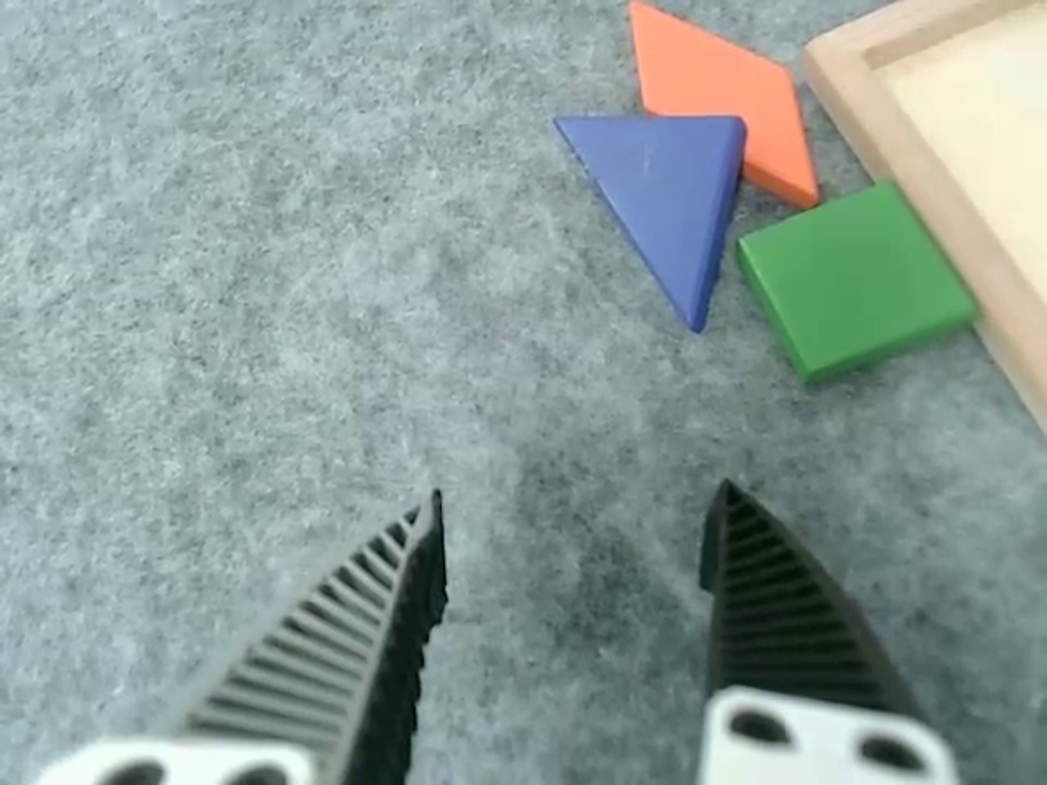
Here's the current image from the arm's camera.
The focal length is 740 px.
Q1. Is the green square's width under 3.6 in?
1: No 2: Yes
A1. 2

